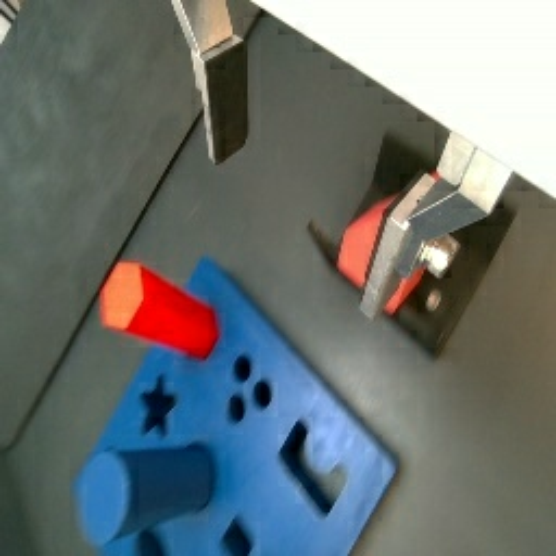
Please estimate how far pixel (329, 483) lies from pixel (66, 220).
Options: 11.3 centimetres | 26.1 centimetres | 17.2 centimetres | 39.7 centimetres
Answer: 39.7 centimetres
Checking: how far is pixel (496, 261) from pixel (196, 153)?
Options: 20.1 centimetres | 35.9 centimetres
Answer: 35.9 centimetres
Checking: how far is pixel (396, 29) from my camera right now?
Options: 3.3 centimetres | 7.0 centimetres
Answer: 7.0 centimetres
From this vantage point, how far off is pixel (496, 261)?
Options: 29.1 centimetres | 49.4 centimetres
Answer: 29.1 centimetres
How far is pixel (520, 200) from me, looking through this camera?
Options: 29.4 centimetres | 15.4 centimetres
Answer: 29.4 centimetres
Which has the lower depth value, pixel (329, 483) or pixel (66, 220)?
Options: pixel (329, 483) | pixel (66, 220)
Answer: pixel (329, 483)
Is pixel (452, 452) nearer to the point the photo was taken from than pixel (196, 153)?
Options: Yes | No
Answer: Yes
